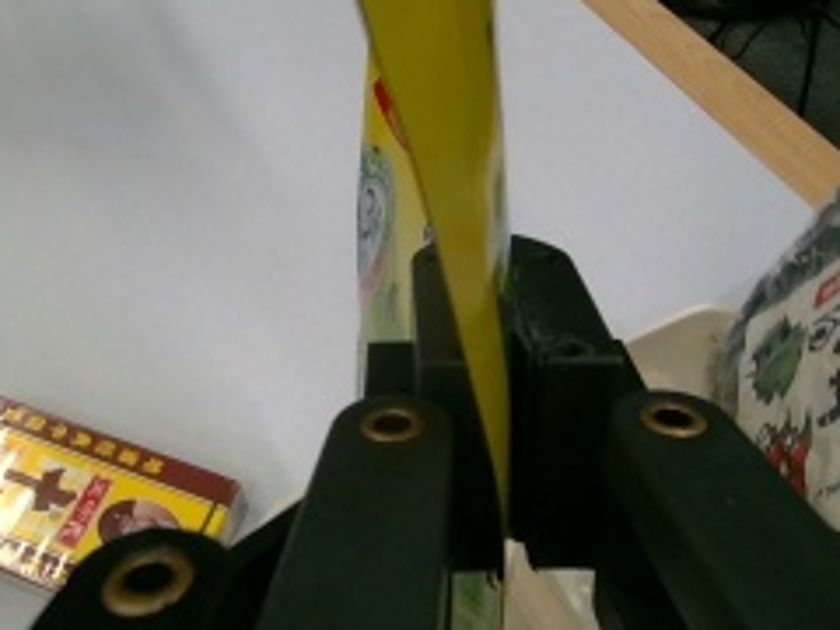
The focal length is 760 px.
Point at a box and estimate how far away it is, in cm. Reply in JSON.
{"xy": [29, 488], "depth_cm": 29.1}
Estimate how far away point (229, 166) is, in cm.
43.3
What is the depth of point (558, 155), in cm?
45.0
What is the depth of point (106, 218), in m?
0.41
